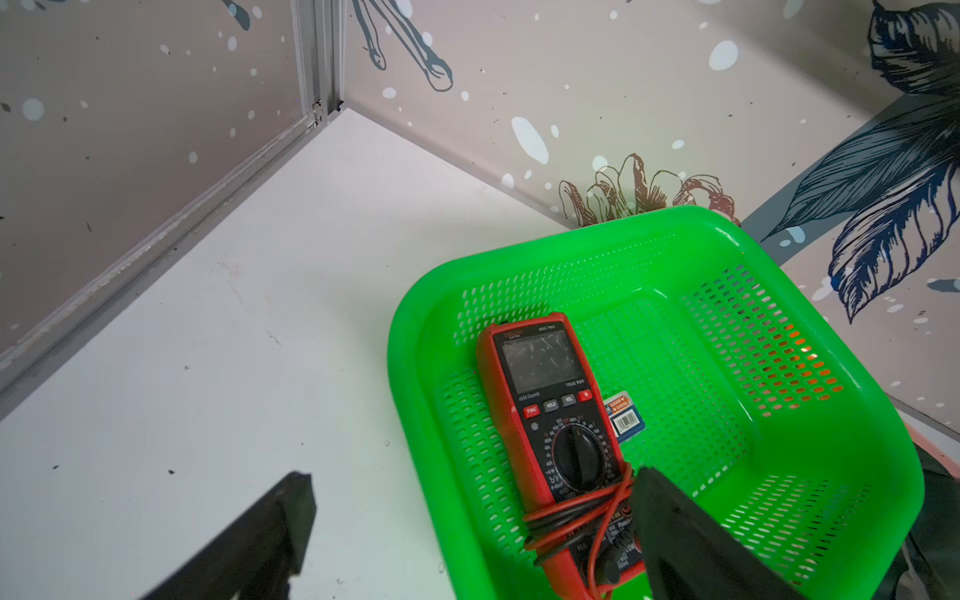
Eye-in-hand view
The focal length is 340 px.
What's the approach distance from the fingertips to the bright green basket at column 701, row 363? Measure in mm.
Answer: 233
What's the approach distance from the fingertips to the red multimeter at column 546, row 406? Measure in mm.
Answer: 120
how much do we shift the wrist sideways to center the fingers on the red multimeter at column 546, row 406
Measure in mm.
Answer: 52 to the right
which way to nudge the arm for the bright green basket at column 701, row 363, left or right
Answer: right
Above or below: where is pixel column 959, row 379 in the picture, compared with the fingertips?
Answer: above
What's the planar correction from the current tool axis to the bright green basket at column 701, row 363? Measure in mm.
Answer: 249 to the right, 143 down
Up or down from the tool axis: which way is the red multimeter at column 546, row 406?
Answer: down
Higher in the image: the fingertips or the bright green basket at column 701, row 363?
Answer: the bright green basket at column 701, row 363
